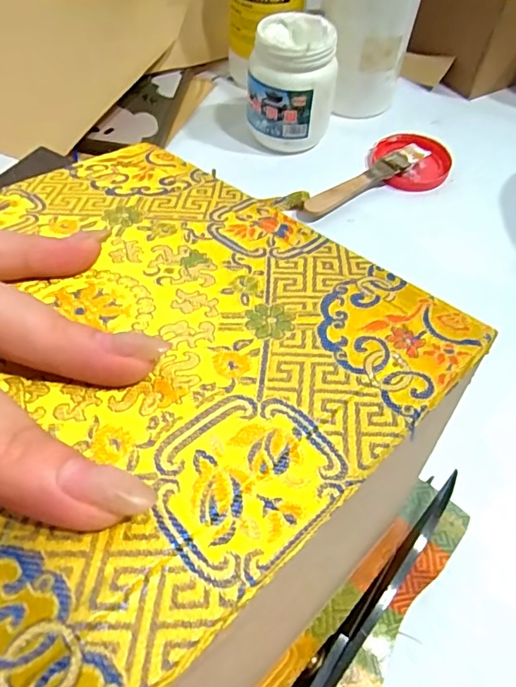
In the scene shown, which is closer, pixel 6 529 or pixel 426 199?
pixel 6 529

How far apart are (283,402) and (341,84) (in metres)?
0.438

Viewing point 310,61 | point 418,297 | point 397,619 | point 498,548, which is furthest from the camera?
point 310,61

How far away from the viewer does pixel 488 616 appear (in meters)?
0.259

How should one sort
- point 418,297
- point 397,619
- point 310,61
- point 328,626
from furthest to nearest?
point 310,61
point 397,619
point 328,626
point 418,297

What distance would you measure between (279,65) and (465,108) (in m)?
0.239

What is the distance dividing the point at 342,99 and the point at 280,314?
410mm

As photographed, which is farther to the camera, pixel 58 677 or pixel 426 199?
pixel 426 199

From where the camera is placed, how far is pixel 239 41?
0.497m

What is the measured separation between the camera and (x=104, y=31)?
0.519 metres

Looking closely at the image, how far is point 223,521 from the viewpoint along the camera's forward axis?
10.4 centimetres

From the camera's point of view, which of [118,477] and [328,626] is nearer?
[118,477]

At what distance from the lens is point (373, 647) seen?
0.247m

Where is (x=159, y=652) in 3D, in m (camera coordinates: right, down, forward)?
(-0.018, 0.056, 0.088)

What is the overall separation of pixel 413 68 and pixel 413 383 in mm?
528

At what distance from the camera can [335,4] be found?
434 mm

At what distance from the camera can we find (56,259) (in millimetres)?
153

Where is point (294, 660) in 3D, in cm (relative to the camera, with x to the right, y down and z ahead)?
(1.6, 13.7, 21.0)

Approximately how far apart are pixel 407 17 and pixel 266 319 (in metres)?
0.414

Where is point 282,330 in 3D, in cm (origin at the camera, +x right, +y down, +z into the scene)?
(0.7, -0.4, 14.4)

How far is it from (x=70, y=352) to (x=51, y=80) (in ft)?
1.769

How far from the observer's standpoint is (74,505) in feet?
0.310

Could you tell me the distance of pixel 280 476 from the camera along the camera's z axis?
0.113 meters
